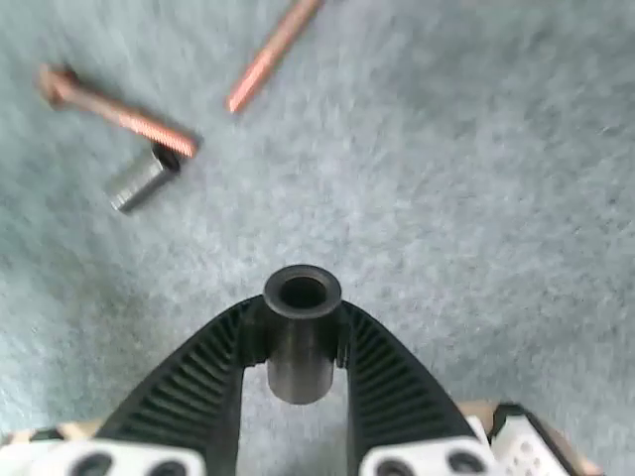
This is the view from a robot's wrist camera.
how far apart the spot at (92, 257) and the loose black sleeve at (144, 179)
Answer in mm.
65 millimetres
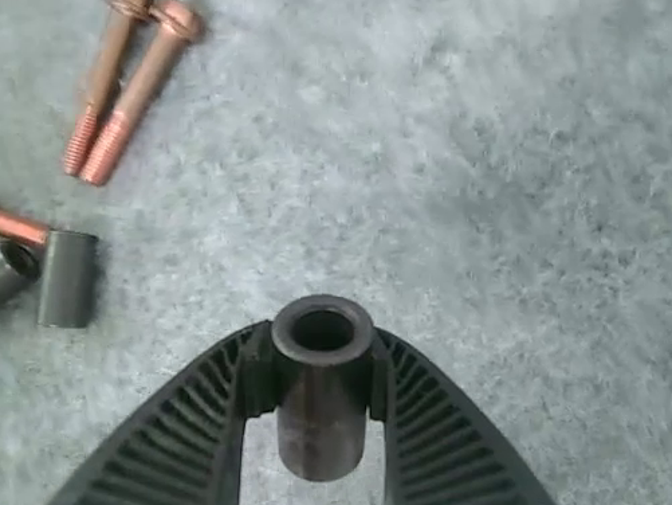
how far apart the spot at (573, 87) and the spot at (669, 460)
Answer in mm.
123 millimetres
